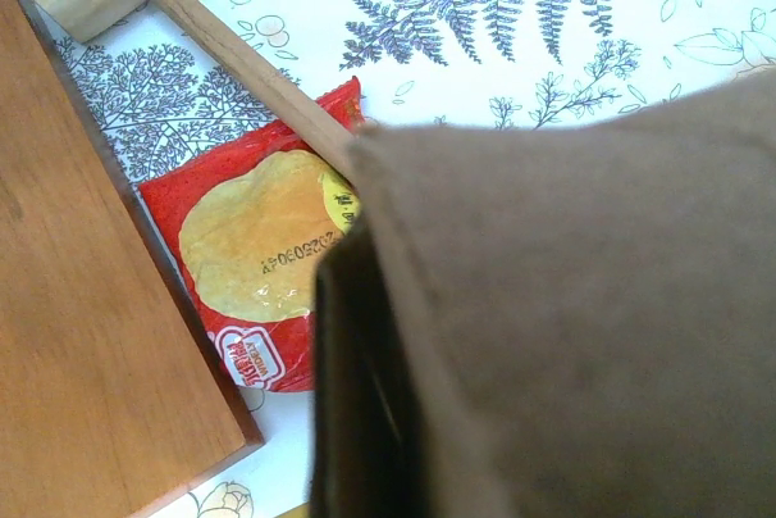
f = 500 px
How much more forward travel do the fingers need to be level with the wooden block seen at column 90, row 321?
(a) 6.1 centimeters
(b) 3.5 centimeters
a
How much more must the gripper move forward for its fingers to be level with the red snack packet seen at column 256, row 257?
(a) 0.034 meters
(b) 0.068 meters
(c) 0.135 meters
b
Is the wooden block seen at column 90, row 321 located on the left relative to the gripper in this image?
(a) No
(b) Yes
b
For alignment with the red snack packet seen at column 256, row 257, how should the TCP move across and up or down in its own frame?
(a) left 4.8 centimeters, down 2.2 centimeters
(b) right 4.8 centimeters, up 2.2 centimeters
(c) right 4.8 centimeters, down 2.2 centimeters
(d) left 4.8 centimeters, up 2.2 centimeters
d
